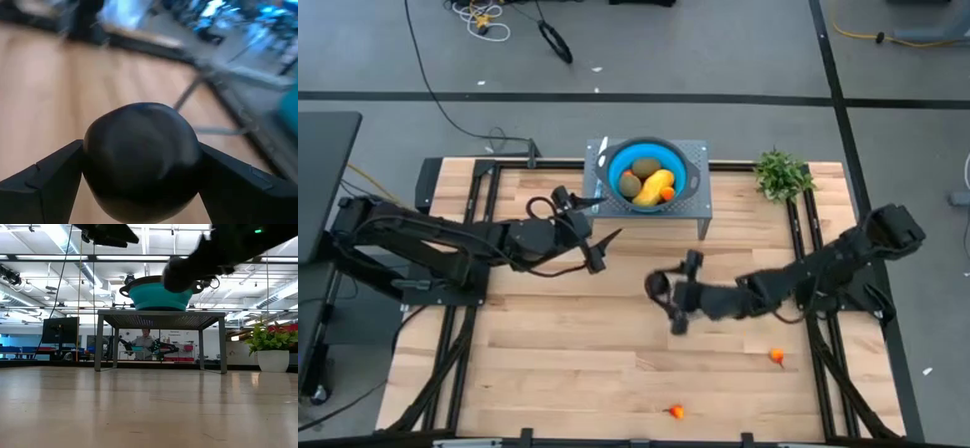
Input: lateral offset of the black round fruit near (140, 156) from the gripper fingers?
Output: 0.003 m left
